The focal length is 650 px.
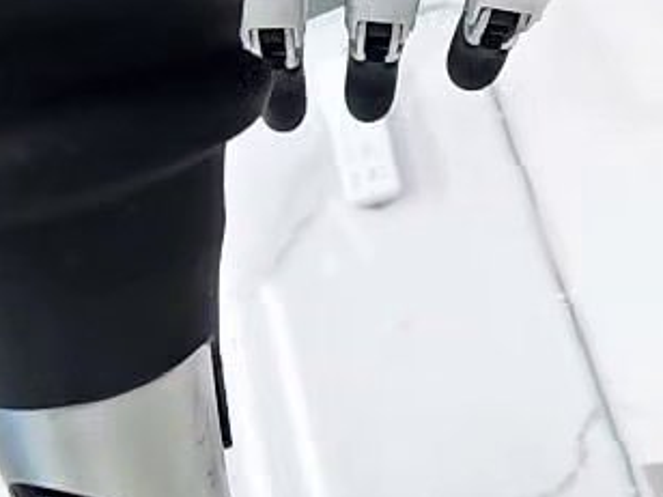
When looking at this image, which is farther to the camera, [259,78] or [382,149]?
[382,149]

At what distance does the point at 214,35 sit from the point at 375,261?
27.12 inches

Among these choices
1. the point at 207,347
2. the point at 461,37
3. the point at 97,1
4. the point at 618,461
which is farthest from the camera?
the point at 618,461

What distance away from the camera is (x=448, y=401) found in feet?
2.217

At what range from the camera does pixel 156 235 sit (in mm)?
62

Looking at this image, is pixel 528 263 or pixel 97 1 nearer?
pixel 97 1

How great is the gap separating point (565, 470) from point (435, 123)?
0.402 m

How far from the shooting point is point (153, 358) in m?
0.068

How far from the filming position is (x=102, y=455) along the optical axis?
0.231ft

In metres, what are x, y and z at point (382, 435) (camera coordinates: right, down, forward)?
(0.053, 0.197, 0.681)

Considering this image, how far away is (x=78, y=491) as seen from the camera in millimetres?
72

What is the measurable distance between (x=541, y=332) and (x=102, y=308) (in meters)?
0.664

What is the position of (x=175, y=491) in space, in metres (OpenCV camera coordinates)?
(-0.019, 0.029, 0.076)

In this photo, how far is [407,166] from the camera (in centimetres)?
77.6

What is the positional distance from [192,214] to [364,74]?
131mm

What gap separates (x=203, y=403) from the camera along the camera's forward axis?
75mm

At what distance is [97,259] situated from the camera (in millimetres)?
60

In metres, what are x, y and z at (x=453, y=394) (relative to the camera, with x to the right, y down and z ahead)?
(0.125, 0.152, 0.678)

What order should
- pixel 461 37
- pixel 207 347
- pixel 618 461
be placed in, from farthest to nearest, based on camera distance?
pixel 618 461 → pixel 461 37 → pixel 207 347

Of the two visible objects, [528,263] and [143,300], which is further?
[528,263]

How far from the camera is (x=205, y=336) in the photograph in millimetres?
72

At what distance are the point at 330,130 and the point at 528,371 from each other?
1.196 ft
